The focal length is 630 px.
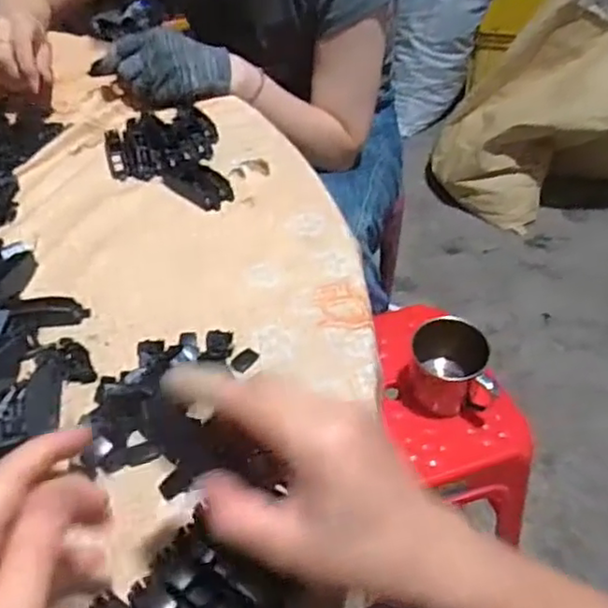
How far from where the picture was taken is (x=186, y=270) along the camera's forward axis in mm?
535

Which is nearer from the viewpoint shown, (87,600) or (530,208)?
(87,600)

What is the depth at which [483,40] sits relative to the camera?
1685 millimetres

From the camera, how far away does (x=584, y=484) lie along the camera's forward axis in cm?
131.1

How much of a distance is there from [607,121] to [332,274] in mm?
1050

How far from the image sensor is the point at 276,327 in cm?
48.8

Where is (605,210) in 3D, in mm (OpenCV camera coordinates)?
(743, -229, 1553)

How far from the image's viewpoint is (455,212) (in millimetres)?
1638

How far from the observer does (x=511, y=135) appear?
143.0 cm

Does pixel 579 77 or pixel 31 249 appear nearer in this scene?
pixel 31 249

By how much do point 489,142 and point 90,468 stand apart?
1.279m

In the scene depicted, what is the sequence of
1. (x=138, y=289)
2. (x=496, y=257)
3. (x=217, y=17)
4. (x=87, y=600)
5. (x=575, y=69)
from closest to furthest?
(x=87, y=600)
(x=138, y=289)
(x=217, y=17)
(x=575, y=69)
(x=496, y=257)

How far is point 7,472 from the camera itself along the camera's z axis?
0.261 m

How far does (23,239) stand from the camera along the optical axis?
55.0cm

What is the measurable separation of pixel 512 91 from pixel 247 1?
2.603 ft

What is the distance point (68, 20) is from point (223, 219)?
503 mm

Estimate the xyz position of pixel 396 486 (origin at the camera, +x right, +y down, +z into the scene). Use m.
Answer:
(0.038, 0.076, 0.263)

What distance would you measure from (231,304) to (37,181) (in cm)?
25.6

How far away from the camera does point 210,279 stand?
1.729 feet

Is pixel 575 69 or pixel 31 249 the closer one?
pixel 31 249

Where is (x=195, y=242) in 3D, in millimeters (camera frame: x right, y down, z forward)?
(-96, -54, 558)

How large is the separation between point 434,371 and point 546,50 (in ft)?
3.003

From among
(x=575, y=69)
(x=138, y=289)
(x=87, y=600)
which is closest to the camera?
(x=87, y=600)
